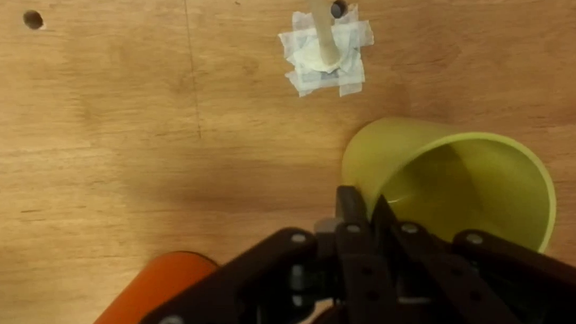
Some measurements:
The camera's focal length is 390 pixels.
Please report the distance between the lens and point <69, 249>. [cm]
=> About 24.5 cm.
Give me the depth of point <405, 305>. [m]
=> About 0.094 m.
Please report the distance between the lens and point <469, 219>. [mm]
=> About 185 mm.
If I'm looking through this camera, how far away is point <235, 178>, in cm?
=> About 23.3 cm.
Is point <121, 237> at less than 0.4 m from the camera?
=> Yes.
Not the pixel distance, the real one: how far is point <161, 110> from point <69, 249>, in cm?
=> About 11.1 cm.
